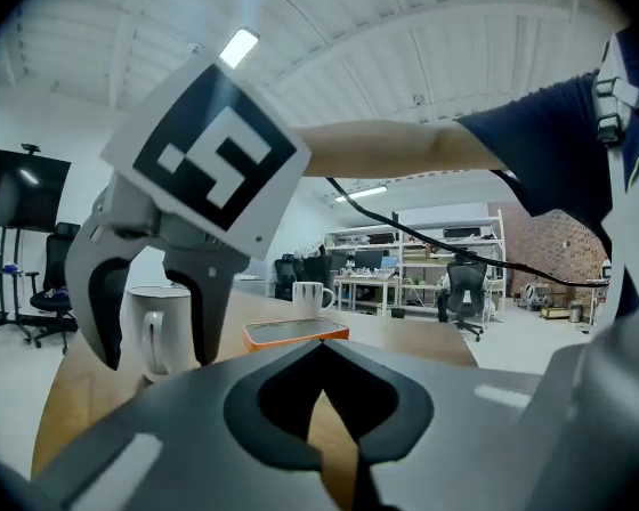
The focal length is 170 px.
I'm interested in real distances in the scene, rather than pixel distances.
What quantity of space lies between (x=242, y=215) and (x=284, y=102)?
2.728 meters

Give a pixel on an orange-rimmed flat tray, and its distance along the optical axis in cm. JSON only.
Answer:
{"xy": [296, 332], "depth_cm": 28.7}

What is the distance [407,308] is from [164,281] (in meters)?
3.987

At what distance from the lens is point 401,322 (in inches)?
16.23

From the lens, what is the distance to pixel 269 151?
0.096 metres

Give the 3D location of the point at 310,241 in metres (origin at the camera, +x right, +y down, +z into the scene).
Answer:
(-0.203, -0.342, 4.098)

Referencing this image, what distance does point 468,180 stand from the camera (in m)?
3.041

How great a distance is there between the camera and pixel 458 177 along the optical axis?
3.064 m

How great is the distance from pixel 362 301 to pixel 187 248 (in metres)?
3.771

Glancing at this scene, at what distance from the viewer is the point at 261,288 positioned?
94.27 inches

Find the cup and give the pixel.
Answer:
(160, 310)

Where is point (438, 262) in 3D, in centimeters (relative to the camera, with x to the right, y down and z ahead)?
(222.7, 13.2, 286.6)

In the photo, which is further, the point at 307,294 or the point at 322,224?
the point at 322,224

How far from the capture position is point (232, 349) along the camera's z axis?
0.789 ft

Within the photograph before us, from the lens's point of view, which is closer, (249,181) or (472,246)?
(249,181)

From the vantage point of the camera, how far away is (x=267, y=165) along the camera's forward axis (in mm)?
98

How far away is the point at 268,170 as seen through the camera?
0.325 feet

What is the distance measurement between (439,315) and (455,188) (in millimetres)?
3049

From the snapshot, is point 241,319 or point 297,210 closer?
point 241,319
